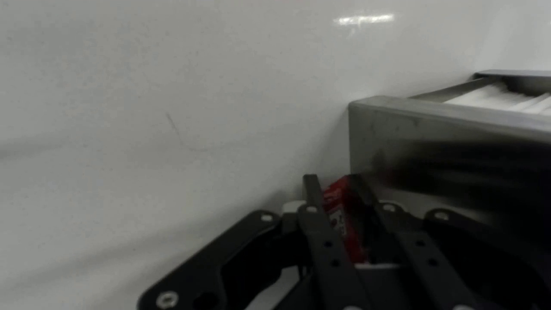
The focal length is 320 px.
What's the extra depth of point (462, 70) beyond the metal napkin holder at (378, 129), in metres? 0.056
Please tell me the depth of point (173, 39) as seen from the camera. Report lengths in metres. 0.132
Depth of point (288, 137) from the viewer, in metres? 0.172
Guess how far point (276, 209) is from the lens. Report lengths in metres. 0.182
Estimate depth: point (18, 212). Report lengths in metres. 0.125
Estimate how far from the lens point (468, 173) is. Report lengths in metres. 0.126
